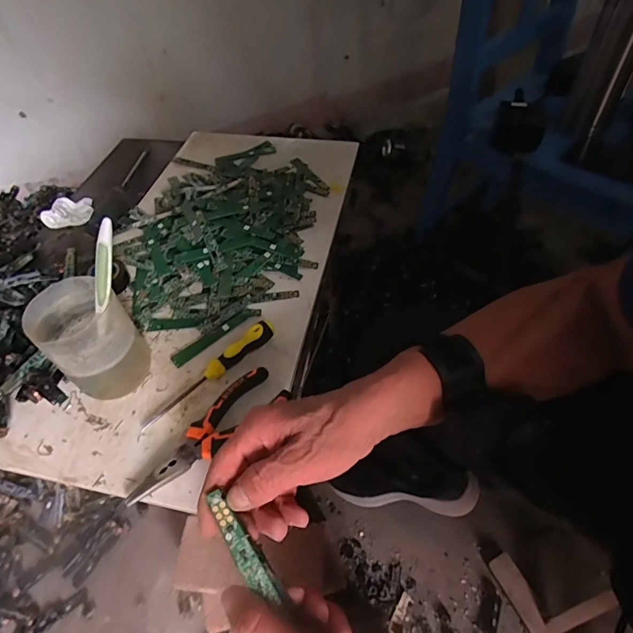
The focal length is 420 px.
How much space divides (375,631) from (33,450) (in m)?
0.545

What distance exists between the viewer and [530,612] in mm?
626

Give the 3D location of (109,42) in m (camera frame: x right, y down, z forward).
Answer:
(-0.507, -0.672, 1.042)

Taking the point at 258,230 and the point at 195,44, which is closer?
the point at 258,230

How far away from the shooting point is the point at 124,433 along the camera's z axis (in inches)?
15.57

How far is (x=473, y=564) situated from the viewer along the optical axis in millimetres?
684

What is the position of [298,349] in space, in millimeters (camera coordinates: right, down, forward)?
(-20, 35, 456)

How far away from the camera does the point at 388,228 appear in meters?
1.141

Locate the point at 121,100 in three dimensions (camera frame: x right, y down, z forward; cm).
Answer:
(-52.4, -58.0, 114.3)

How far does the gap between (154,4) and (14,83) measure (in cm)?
38.8

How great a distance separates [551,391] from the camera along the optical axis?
328 millimetres

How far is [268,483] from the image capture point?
0.259 meters

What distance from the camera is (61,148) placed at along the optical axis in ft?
3.746

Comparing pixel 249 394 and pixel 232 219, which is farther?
pixel 232 219

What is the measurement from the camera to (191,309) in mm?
485

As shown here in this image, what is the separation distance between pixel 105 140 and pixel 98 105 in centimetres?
9.4

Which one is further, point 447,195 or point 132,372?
point 447,195

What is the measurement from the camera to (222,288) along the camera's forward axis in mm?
493

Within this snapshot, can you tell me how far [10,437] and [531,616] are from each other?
0.721 m

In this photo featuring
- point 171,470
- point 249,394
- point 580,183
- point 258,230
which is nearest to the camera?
point 171,470

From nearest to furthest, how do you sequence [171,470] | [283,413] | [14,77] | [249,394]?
1. [283,413]
2. [171,470]
3. [249,394]
4. [14,77]

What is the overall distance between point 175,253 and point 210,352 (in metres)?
0.147

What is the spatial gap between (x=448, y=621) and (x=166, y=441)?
544mm
